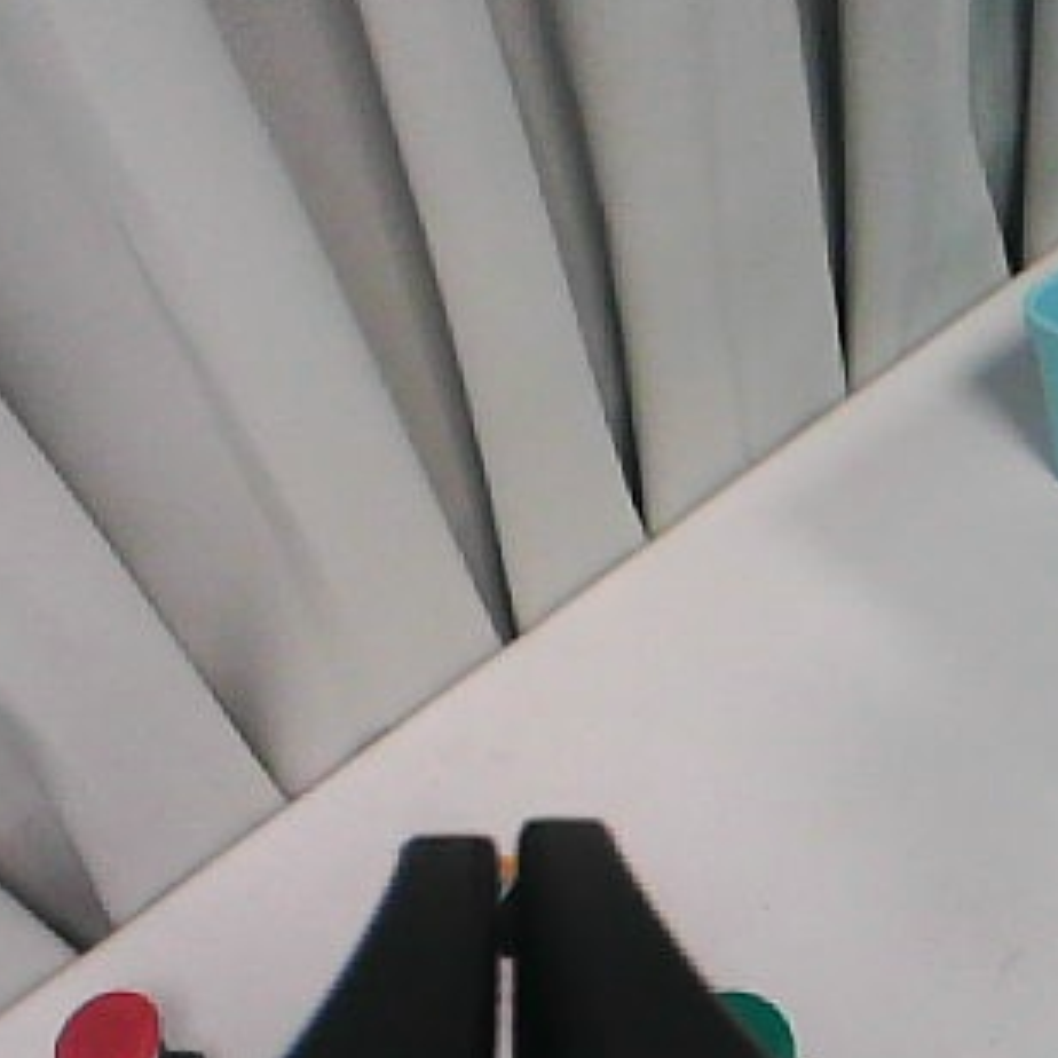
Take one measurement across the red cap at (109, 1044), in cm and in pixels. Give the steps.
Physical size ≈ 3.6 cm
Edges: (56, 1044), (159, 1044)
Size in the image = 159 − 56 = 103 px
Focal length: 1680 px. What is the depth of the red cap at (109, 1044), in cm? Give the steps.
Depth = focal length × physical size / size in the image = 1680 × 3.6 / 103 = 58.7 cm
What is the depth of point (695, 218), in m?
0.66
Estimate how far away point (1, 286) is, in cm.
52.5
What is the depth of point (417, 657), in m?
0.72
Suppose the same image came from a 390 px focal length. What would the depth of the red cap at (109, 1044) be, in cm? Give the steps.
Depth = focal length × physical size / size in the image = 390 × 3.6 / 103 = 13.6 cm
